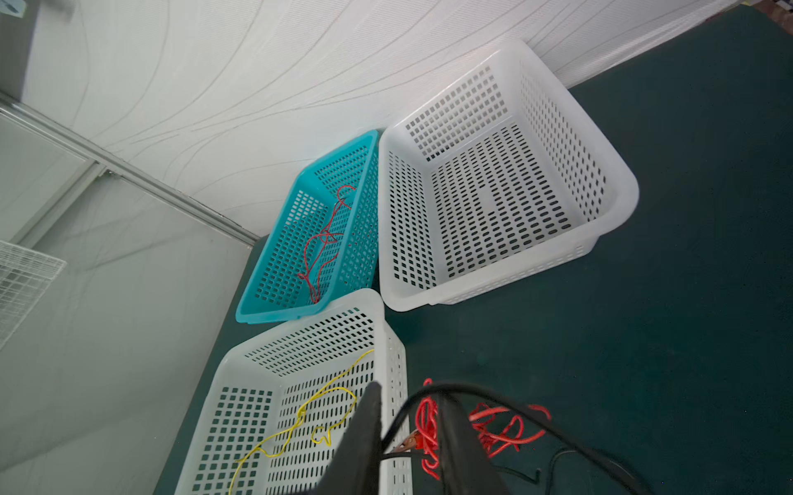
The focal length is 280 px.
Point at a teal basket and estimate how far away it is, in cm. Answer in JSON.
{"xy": [276, 300], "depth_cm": 54.7}
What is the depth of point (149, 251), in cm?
69.9
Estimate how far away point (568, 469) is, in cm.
24.4
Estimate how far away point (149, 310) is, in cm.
67.3
